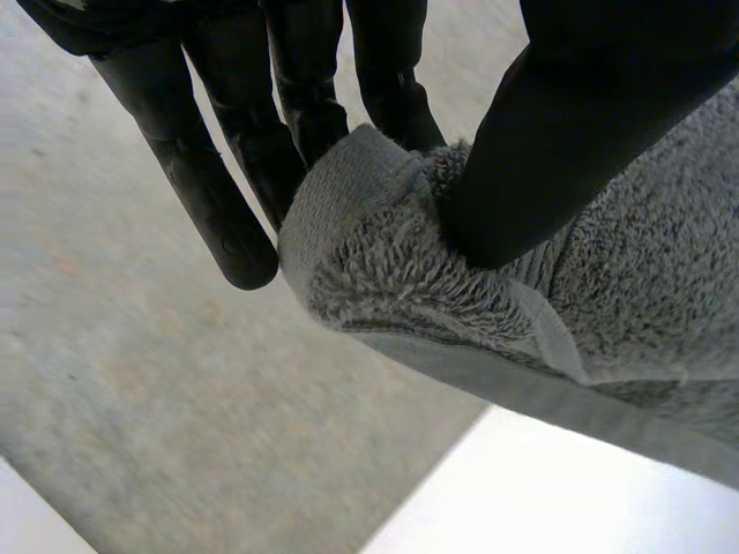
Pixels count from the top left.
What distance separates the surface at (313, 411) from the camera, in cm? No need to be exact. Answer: 68 centimetres, roughly.
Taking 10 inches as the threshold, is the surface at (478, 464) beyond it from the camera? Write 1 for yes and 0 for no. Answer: 1
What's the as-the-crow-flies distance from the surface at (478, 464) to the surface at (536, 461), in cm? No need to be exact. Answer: 9 centimetres or so.
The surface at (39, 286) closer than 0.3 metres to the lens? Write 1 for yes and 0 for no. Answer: 0
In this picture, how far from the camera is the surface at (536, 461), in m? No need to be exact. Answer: About 0.56 metres from the camera.
